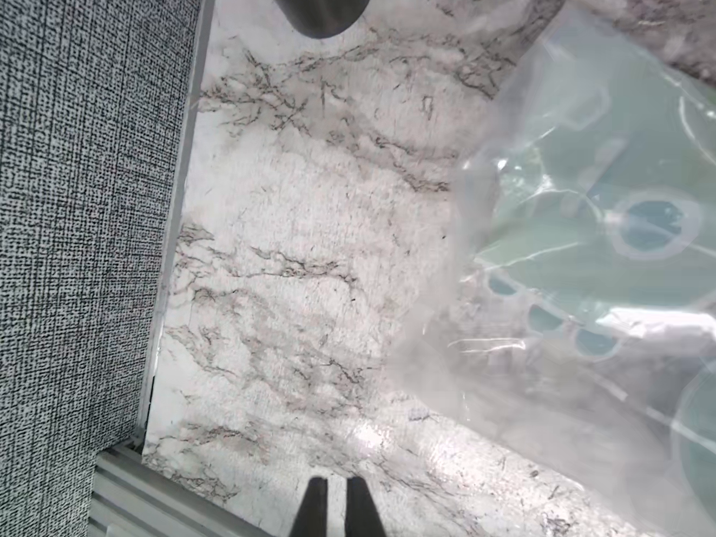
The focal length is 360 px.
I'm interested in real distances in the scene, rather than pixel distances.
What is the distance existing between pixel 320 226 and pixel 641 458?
0.261m

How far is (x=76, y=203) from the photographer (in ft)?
1.019

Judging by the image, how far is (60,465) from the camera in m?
0.335

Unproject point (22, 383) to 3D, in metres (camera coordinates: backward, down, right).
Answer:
(-0.299, 0.097, -0.305)

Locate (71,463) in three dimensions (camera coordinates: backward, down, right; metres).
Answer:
(-0.345, 0.190, -0.300)

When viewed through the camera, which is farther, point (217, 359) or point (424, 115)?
point (217, 359)

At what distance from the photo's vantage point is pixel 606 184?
0.242m

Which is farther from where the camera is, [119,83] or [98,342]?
[98,342]

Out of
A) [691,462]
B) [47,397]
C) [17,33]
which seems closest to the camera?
[691,462]

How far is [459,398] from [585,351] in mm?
86

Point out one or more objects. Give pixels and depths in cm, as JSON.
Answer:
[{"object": "bag", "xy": [641, 267], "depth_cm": 23.8}]

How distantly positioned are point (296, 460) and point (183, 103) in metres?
0.347

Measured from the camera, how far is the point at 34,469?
0.318 metres

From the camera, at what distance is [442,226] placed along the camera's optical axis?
271 mm

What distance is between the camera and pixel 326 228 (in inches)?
11.48

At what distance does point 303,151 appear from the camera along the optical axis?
295 mm

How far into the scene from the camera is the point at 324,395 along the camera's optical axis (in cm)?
29.5

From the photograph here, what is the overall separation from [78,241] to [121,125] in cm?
11.0
